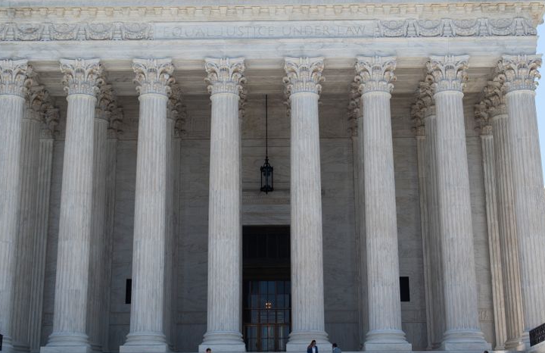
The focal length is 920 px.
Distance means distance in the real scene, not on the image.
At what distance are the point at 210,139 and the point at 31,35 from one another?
839cm

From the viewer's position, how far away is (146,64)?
3596 cm

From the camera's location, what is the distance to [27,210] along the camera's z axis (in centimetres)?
3788

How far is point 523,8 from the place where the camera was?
36.4 meters

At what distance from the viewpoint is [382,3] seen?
36.0 metres

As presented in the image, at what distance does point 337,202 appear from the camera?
4205 centimetres

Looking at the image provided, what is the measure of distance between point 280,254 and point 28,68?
13.9m

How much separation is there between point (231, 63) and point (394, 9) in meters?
6.85

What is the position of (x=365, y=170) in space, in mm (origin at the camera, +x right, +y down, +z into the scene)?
(3614, -224, 35729)

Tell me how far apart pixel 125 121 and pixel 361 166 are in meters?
11.3

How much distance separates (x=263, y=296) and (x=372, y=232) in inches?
354

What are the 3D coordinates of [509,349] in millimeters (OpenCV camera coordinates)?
(9315, 6788, 36130)

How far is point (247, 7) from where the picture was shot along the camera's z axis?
1425 inches

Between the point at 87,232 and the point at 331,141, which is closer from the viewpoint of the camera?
the point at 87,232

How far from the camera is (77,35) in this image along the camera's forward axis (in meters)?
36.3

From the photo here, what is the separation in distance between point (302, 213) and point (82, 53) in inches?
424

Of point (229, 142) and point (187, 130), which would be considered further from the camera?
point (187, 130)

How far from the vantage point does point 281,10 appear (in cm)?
3630

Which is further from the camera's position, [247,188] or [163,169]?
[247,188]

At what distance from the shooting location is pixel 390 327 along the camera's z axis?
1313 inches

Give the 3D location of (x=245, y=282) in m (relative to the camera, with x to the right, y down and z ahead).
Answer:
(-1.23, 4.86, 41.87)
